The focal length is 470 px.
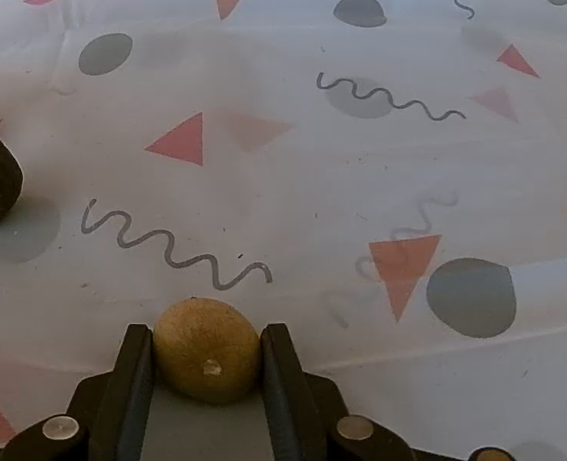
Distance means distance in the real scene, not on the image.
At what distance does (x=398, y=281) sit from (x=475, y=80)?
0.420 feet

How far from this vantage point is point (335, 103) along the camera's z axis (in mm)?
194

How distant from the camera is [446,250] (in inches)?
5.82

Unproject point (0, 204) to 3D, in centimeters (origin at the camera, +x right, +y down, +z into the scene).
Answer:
(-9.6, -0.9, 14.1)

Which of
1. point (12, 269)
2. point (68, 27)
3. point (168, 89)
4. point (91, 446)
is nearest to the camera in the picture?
point (91, 446)

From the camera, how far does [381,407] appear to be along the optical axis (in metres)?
0.115

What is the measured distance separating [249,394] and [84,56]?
0.192 meters

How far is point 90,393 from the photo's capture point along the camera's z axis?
0.087 m

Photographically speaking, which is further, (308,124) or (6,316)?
(308,124)

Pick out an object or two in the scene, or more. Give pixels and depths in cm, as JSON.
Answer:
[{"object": "small tan round fruit", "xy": [209, 349], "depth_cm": 10.6}]

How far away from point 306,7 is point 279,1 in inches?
0.59

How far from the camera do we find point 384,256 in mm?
146

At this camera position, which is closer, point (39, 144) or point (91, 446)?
point (91, 446)

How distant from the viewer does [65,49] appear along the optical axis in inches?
8.74

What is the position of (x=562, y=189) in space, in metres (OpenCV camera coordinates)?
(0.115, -0.015, 0.167)

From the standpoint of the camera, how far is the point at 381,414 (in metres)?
0.114

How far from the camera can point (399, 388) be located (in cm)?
11.8

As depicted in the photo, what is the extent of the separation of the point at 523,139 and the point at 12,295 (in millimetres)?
208
